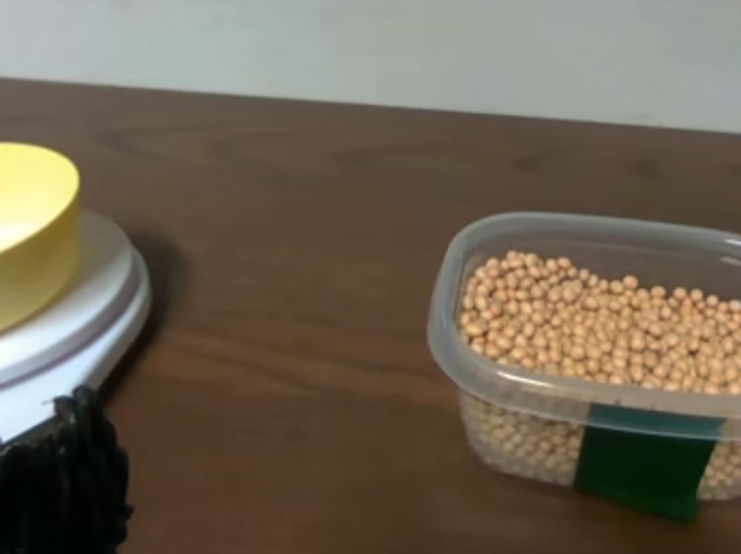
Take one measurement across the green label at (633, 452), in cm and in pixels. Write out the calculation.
Real span: about 4.7 cm
Edge pixels: (582, 439), (702, 471)
Apparent span = sqrt((702 - 582)^2 + (471 - 439)^2) = 124 px
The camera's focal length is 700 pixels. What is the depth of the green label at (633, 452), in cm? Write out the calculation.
Distance = focal length * real span / apparent span = 700 * 4.7 / 124 = 26.5 cm
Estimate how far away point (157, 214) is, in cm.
46.2
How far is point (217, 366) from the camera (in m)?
0.342
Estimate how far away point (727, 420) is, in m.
0.234
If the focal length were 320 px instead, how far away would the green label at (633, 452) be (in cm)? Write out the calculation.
Distance = focal length * real span / apparent span = 320 * 4.7 / 124 = 12.1 cm
